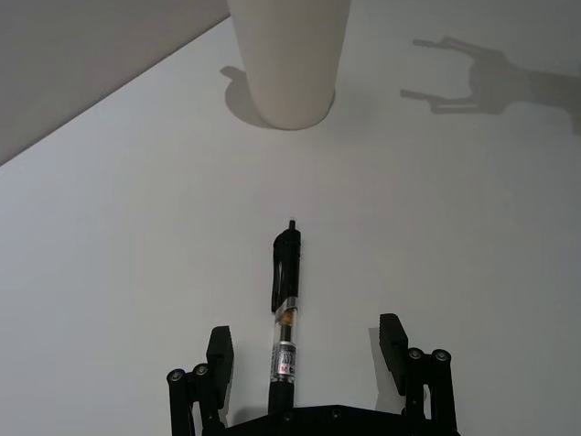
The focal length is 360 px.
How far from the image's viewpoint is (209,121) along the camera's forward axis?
0.299 meters

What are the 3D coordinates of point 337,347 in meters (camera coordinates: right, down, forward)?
(0.025, 0.069, 0.192)

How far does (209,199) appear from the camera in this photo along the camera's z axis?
24.6 cm

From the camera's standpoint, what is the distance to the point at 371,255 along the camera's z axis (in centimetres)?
22.4

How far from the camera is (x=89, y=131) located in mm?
285

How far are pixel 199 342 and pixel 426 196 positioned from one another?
0.574 ft

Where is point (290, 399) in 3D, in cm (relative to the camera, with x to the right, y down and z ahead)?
(0.0, 8.4, 16.7)

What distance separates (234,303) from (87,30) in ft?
0.818

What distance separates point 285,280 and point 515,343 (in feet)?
0.422

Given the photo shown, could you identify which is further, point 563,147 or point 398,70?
point 398,70

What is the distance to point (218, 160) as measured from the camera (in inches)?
10.61

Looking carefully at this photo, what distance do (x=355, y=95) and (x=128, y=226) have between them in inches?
8.64

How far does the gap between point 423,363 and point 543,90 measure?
31.1 cm

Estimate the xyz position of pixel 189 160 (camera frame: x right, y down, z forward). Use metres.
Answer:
(-0.075, -0.043, 0.268)

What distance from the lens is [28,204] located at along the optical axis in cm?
23.3

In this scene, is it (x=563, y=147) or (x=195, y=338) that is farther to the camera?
(x=563, y=147)

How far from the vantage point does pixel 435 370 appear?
5.85 inches

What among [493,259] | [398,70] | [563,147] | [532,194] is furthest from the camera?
[398,70]

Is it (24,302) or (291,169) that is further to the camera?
(291,169)

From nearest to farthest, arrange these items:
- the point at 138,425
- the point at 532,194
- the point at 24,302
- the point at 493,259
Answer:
the point at 138,425
the point at 24,302
the point at 493,259
the point at 532,194

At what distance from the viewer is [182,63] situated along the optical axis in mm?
351

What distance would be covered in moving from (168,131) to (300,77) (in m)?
0.116

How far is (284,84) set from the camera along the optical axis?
254mm
